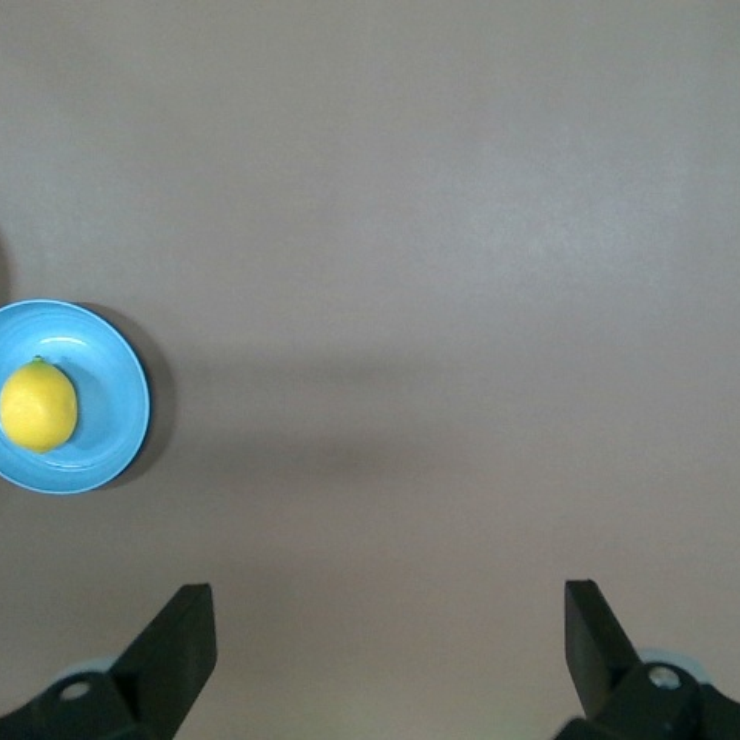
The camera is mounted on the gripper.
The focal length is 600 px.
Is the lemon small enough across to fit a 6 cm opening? No
